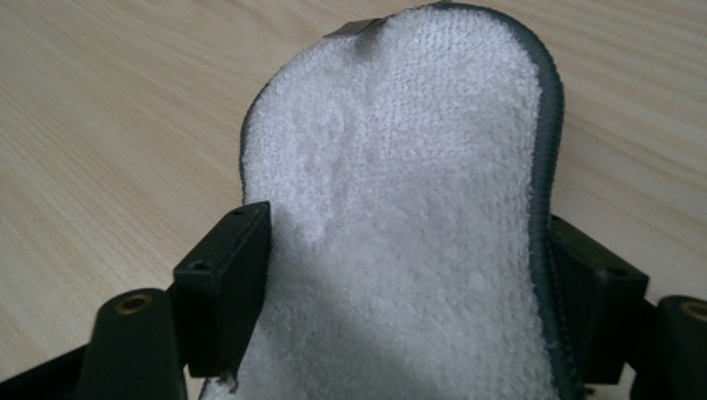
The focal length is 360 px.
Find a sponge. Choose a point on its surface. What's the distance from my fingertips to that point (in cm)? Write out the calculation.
Where the fingertips would meet: pixel (381, 221), depth: about 11.2 cm
Sponge: pixel (404, 124), depth: about 9.1 cm
Forward = object depth - fingertip depth = 9.1 - 11.2 = -2.1 cm
Right of the fingertips: about 0.4 cm
Down from the fingertips: about -2.6 cm
Distance = sqrt(forward^2 + right^2 + down^2) = sqrt((-2.1)^2 + 0.4^2 + (-2.6)^2) = 3.4 cm
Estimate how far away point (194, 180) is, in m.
0.13
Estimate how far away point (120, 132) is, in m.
0.14
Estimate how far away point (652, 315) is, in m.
0.06
